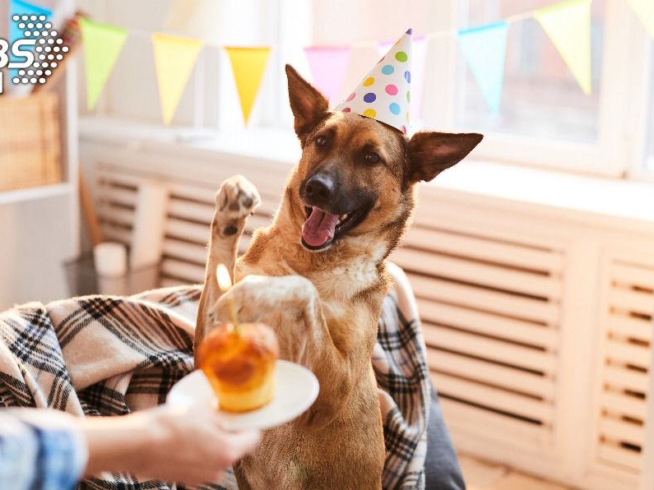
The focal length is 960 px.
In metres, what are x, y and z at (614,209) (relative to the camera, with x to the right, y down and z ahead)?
(0.72, -0.09, 2.42)

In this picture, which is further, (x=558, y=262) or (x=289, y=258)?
(x=558, y=262)

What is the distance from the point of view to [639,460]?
2.47m

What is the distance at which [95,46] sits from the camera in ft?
9.07

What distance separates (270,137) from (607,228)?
129 cm

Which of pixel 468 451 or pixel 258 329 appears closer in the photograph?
pixel 258 329

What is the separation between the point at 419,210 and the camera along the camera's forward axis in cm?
272

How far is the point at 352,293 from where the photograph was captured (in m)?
1.28

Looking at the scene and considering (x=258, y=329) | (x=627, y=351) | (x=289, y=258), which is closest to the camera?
(x=258, y=329)

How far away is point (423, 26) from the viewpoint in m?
3.01

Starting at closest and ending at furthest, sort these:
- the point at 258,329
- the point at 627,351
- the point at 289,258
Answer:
the point at 258,329, the point at 289,258, the point at 627,351

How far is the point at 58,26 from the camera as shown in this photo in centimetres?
292

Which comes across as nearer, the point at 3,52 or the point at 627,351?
the point at 627,351

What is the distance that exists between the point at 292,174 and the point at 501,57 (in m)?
1.23

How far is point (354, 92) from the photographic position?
1.37 meters

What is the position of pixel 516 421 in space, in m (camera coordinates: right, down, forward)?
(0.53, 0.49, 2.68)

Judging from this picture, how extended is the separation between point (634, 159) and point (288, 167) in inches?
39.1

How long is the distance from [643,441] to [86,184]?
7.01 feet

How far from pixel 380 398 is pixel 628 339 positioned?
1057 millimetres

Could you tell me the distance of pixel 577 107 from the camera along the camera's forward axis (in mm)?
2866

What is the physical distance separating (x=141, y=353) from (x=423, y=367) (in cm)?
52

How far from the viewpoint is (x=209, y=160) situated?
3090 mm

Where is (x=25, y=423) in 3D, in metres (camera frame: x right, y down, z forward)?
(-0.25, 0.15, 0.81)
